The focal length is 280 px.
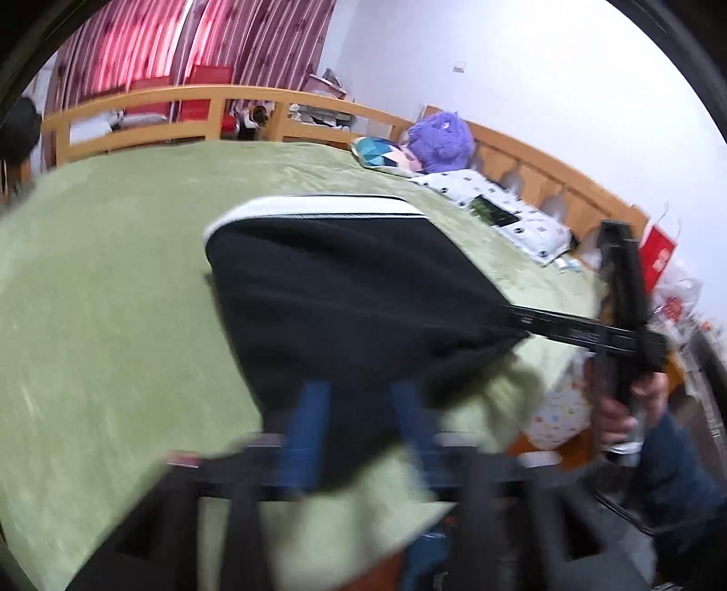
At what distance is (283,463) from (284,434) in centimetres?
1.4

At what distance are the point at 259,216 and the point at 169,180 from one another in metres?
0.485

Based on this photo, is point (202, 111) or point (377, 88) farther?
point (377, 88)

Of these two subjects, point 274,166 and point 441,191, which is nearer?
point 274,166

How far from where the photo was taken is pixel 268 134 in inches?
37.64

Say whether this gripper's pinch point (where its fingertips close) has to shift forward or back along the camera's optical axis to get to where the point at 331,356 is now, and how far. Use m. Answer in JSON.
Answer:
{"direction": "forward", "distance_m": 0.078}

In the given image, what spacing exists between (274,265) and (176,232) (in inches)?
9.92

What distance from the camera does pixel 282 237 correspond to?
0.270m

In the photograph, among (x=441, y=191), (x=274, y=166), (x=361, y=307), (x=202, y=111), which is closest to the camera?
(x=361, y=307)

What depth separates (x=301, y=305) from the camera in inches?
8.84

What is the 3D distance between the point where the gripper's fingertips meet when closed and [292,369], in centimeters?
8.4

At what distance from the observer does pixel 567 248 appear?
2.945ft

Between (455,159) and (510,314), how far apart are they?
1.245 meters

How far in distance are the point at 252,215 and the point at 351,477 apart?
0.263 meters

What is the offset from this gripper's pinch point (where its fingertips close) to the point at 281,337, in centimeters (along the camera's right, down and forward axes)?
(-5.9, -2.0, 7.7)

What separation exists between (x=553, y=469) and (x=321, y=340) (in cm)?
17.9

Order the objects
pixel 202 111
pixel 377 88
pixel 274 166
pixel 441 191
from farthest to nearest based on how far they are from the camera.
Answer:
pixel 377 88
pixel 202 111
pixel 441 191
pixel 274 166

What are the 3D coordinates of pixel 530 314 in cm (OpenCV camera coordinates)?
(14.8, -0.3, 21.1)

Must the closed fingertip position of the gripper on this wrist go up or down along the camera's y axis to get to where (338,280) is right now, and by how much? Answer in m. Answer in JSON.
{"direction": "up", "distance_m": 0.070}

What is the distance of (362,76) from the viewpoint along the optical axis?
1.650 m

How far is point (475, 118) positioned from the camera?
113.3cm

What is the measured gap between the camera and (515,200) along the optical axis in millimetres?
1069

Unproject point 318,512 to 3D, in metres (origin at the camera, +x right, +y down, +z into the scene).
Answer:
(-0.029, 0.134, 0.159)

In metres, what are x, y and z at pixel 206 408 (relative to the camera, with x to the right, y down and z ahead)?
(-0.121, 0.071, 0.189)

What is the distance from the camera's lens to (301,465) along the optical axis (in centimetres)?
7.1

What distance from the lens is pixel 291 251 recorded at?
0.871 feet

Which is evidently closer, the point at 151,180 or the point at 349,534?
the point at 349,534
